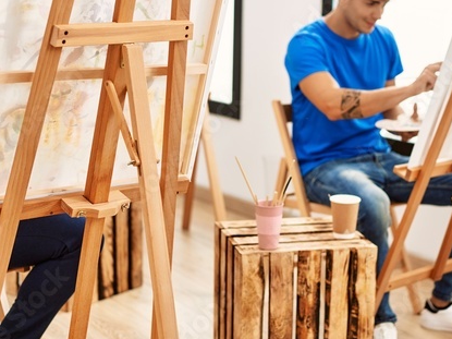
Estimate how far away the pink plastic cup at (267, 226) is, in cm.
263.5
